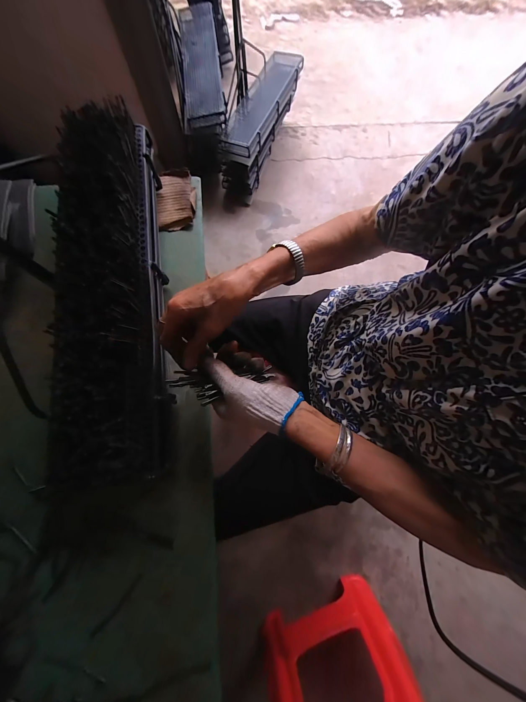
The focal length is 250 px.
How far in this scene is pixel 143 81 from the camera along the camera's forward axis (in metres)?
0.996

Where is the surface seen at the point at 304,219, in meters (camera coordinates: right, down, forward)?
(0.208, -0.654, 1.245)

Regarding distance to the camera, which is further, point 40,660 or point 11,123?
point 11,123

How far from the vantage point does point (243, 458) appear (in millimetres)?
508

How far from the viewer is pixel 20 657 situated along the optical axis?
0.317 metres

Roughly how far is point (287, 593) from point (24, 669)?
0.763 meters

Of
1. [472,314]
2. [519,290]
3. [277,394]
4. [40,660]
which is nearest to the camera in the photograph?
[519,290]

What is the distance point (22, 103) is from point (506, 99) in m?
1.711

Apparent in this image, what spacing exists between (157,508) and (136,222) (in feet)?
1.473

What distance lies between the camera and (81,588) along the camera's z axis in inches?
13.48

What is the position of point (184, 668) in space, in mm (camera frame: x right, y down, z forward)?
(-105, 425, 334)

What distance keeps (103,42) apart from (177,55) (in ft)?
1.011

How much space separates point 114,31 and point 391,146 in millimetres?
1310

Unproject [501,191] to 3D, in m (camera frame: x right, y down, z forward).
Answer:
(0.165, -0.110, 0.172)

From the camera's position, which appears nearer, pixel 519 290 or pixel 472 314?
pixel 519 290

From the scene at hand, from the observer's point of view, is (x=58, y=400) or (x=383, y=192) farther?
(x=383, y=192)

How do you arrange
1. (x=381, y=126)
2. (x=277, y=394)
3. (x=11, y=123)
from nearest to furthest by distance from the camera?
(x=277, y=394) < (x=11, y=123) < (x=381, y=126)

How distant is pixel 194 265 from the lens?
0.525 meters

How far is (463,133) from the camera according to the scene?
0.610ft

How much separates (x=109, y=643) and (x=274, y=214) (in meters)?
1.426

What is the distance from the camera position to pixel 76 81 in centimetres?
102.8

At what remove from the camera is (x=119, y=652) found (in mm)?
332

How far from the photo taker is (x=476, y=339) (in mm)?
188
